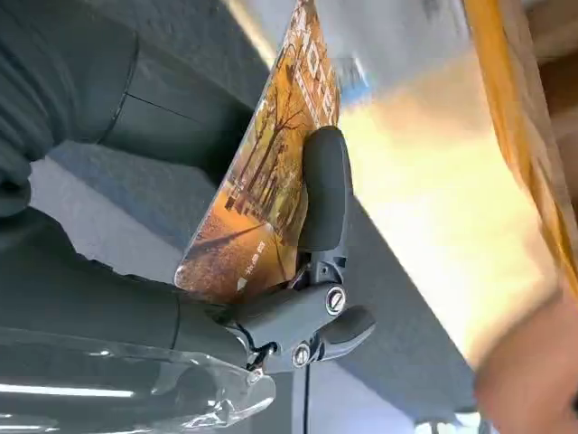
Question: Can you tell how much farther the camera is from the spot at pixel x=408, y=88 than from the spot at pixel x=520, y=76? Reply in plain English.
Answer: Seen from the camera, the spot at pixel x=408, y=88 lies further off than the spot at pixel x=520, y=76 by about 9.9 cm.

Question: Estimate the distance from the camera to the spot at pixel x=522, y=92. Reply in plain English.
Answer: The depth of the spot at pixel x=522, y=92 is 13.1 cm.

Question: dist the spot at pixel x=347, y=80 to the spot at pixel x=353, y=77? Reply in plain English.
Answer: The 3D distance between the spot at pixel x=347, y=80 and the spot at pixel x=353, y=77 comes to 0.3 cm.

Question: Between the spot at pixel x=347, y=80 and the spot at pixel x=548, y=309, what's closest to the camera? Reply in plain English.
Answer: Out of the spot at pixel x=347, y=80 and the spot at pixel x=548, y=309, closest to the camera is the spot at pixel x=347, y=80.

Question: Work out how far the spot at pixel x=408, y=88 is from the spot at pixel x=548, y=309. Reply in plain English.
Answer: Between the spot at pixel x=408, y=88 and the spot at pixel x=548, y=309, the distance is 32.0 cm.

